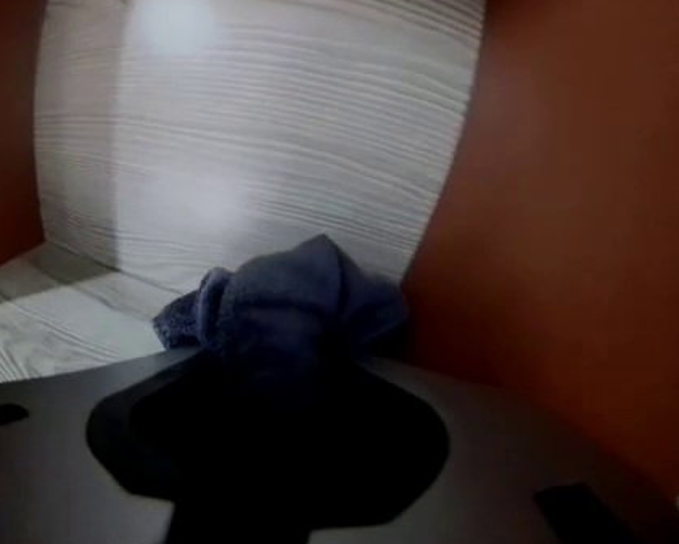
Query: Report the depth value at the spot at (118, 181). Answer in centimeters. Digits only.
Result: 9.7
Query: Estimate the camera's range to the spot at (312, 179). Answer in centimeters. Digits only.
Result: 11.4
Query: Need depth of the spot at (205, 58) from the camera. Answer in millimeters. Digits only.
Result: 75
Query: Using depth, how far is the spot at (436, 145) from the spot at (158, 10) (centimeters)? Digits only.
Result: 16.1
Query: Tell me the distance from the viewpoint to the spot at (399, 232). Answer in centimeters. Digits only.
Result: 13.4
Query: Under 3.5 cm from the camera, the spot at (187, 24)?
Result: no
